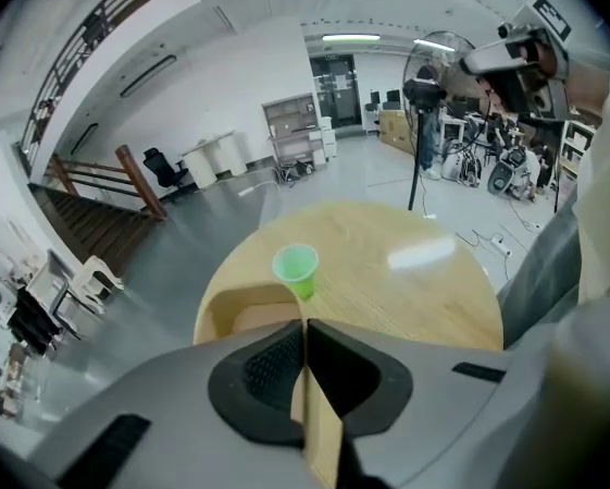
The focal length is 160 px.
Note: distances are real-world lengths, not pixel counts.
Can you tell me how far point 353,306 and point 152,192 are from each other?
3.14 m

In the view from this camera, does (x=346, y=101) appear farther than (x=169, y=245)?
Yes

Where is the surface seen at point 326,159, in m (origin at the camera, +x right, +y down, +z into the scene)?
(0.462, -1.779, 3.182)

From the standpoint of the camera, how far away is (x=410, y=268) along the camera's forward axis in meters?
0.28

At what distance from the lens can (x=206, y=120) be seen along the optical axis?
7.515 ft

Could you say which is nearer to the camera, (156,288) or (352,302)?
(352,302)

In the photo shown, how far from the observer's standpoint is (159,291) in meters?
1.00

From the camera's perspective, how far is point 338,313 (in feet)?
0.86

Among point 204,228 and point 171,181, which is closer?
point 204,228

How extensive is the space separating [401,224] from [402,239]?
0.160 feet

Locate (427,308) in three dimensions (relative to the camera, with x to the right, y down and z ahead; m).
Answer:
(0.204, 0.107, 0.227)

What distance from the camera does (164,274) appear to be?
44.72 inches

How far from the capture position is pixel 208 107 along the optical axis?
7.034 ft

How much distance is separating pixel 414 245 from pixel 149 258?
7.299 feet

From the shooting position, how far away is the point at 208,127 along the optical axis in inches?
94.32

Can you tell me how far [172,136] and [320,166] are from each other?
3.04 metres

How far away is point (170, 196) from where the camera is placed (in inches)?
122.08

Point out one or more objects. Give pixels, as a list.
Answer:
- container (234, 300)
- green cup (297, 267)
